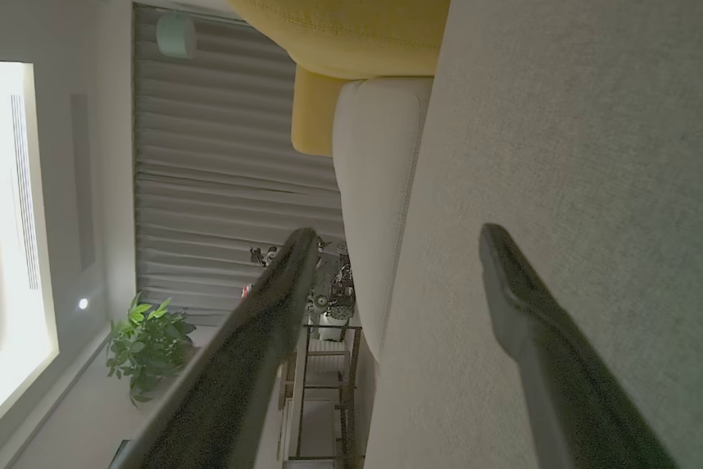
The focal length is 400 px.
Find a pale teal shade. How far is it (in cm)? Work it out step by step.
Position in the image: (175, 29)
Edge pixels: (176, 13), (176, 57)
Apparent size = 57 − 13 = 44 px
Real size ≈ 31.0 cm
Depth = focal length × real size / apparent size = 400 × 31.0 / 44 = 281.8 cm
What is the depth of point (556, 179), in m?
0.189
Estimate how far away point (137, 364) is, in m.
3.148
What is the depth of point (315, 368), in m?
3.507
